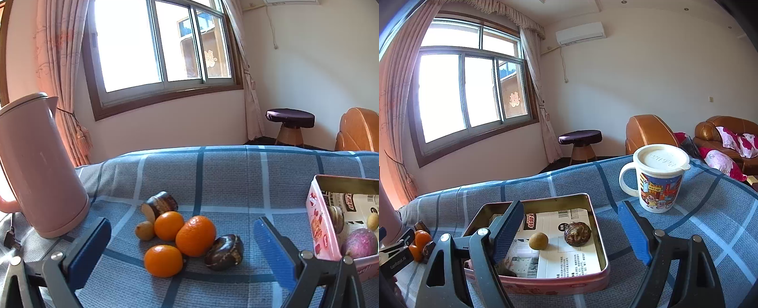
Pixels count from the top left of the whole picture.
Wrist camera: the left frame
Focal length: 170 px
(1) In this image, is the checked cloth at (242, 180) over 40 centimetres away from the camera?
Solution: No.
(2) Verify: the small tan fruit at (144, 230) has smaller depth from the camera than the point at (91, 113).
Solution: Yes.
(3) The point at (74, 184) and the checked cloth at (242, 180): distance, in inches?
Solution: Approx. 11.1 inches.
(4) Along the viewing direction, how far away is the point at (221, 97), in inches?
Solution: Approx. 70.0 inches.
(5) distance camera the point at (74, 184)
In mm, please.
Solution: Approx. 246 millimetres.
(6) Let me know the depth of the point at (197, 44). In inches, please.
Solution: Approx. 58.9 inches.
